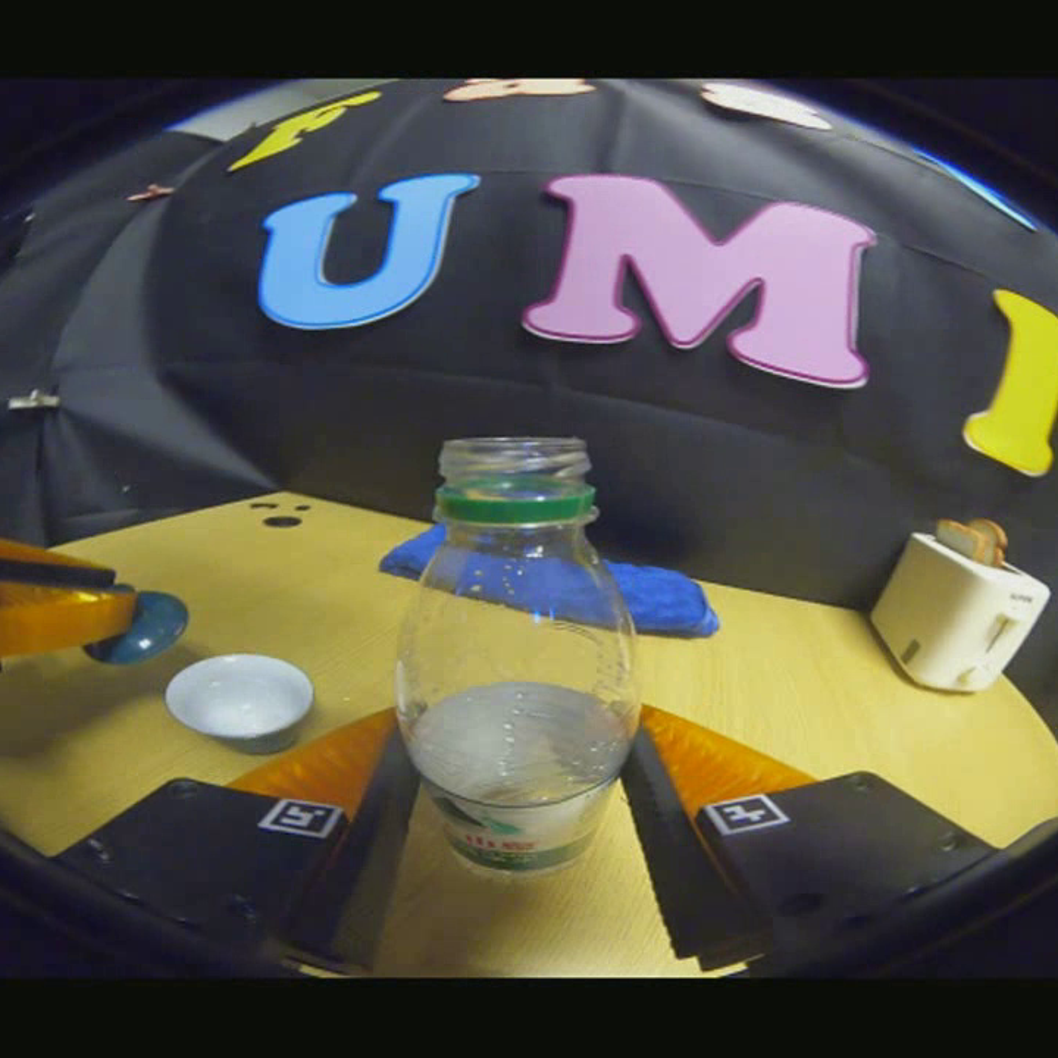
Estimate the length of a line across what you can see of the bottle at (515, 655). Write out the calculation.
True size ≈ 5.4 cm
Endpoints: (398, 655), (634, 655)
Apparent size = 634 - 398 = 236 px
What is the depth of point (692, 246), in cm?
36.4
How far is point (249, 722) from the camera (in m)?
0.21
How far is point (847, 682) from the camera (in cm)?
35.2
